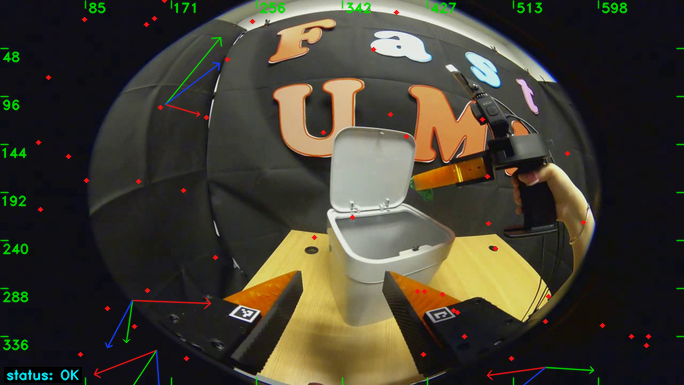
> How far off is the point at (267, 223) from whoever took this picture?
0.755 m
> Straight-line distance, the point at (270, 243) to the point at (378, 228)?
0.609 m
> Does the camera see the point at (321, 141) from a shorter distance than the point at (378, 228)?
no
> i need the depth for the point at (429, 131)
0.485 m
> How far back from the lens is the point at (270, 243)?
0.792 m
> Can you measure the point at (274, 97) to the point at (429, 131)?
0.577 m
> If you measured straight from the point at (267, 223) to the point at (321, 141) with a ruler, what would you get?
0.501 m
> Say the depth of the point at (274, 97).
0.501 m
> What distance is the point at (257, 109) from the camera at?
0.523 m
